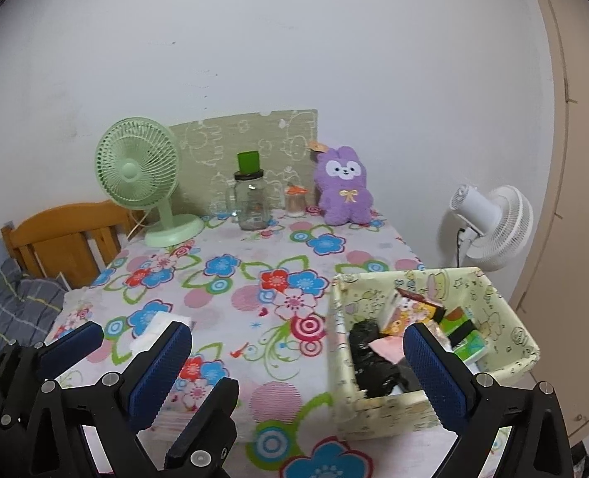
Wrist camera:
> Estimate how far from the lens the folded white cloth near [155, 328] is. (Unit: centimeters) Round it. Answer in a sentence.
The folded white cloth near [155, 328] lies at roughly 31 centimeters from the camera.
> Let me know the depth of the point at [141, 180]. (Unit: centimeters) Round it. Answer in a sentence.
The distance from the camera to the point at [141, 180] is 47 centimeters.
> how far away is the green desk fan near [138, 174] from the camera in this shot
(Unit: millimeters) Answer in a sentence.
The green desk fan near [138, 174] appears at a camera distance of 456 millimeters.
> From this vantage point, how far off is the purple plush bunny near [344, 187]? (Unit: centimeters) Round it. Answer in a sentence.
Measured from the camera, the purple plush bunny near [344, 187] is 61 centimeters away.
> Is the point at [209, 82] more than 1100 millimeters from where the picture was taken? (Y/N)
N
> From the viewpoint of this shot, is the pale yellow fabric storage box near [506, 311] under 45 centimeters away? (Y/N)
Y
